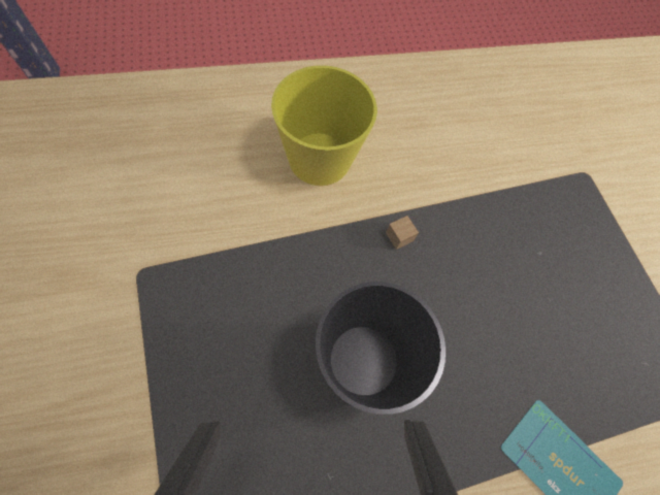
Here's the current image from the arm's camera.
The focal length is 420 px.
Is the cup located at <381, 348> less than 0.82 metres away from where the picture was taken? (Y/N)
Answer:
Y
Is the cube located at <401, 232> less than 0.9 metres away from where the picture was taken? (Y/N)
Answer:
Y
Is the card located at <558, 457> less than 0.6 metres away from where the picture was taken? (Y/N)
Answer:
Y
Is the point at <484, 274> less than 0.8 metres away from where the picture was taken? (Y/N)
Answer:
Y
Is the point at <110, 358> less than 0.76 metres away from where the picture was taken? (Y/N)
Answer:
Y
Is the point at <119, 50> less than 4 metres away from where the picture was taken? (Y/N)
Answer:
Y
